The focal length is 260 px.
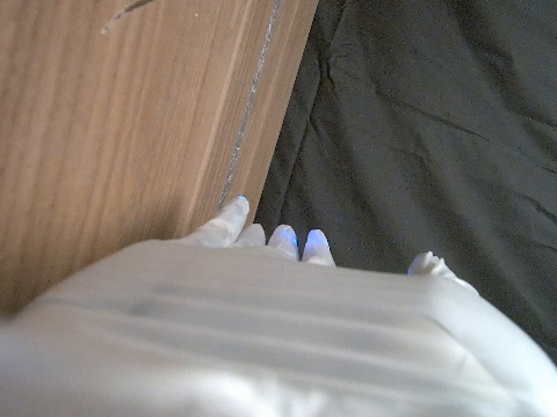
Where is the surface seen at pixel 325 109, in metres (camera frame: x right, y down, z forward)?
(0.106, -0.202, 0.568)

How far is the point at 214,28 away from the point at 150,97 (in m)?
0.079

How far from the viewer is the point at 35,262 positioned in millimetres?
114

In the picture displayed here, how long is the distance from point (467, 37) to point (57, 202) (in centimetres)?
76.1

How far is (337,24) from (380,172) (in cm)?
30.9

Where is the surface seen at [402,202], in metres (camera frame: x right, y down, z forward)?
(0.281, -0.013, 0.560)

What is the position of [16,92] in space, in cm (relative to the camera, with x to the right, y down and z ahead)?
(-8.3, -3.4, 9.1)

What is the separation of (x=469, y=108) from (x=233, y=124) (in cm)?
55.9

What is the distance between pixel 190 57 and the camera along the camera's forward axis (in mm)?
176

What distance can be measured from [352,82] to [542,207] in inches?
20.22

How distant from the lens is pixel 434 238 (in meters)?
0.557

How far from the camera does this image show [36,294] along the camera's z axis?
11.9cm

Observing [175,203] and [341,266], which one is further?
[341,266]

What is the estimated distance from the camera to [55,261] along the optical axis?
0.123m

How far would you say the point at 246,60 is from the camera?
268 mm

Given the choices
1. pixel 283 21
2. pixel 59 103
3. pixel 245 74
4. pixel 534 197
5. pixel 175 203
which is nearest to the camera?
pixel 59 103

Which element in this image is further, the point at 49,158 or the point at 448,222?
the point at 448,222

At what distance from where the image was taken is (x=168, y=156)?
0.609 ft

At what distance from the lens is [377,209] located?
563 millimetres

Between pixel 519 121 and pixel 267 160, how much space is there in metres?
0.574

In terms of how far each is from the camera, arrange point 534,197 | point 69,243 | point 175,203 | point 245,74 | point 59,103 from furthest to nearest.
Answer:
point 534,197 > point 245,74 > point 175,203 > point 69,243 > point 59,103

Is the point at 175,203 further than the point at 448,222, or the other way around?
the point at 448,222

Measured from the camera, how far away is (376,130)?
56.2cm
